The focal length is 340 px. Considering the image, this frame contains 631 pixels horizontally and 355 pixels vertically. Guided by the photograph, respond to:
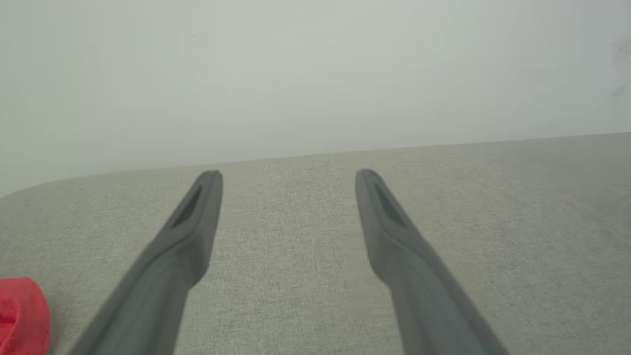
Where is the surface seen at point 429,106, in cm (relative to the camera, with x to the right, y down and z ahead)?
(22.0, -13.7, 66.0)

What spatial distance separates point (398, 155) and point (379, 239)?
0.418m

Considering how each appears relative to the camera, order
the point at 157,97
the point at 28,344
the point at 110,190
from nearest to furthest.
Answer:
1. the point at 28,344
2. the point at 110,190
3. the point at 157,97

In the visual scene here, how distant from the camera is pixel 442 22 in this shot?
587 mm

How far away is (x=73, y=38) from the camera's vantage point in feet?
1.673

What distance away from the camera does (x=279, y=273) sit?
283 millimetres

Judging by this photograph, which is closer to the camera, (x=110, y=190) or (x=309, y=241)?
(x=309, y=241)

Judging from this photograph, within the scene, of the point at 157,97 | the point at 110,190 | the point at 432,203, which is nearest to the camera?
the point at 432,203

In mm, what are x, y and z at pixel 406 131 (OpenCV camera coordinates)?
(179, -93, 678)

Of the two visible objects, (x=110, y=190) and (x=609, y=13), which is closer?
(x=110, y=190)

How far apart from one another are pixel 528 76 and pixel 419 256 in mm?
738

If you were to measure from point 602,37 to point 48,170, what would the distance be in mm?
1100

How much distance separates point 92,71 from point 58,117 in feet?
0.370

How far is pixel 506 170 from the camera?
0.431m

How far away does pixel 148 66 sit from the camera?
547mm

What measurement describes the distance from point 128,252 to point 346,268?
0.200 m

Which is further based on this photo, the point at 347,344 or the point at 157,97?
the point at 157,97

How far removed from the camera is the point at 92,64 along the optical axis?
53.2cm

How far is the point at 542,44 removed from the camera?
0.633 metres

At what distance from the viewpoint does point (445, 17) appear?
58.4 centimetres

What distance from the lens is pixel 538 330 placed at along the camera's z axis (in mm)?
239

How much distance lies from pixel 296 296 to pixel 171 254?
0.205 metres

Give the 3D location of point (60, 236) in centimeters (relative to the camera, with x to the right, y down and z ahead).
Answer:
(-26.5, 6.2, 33.6)
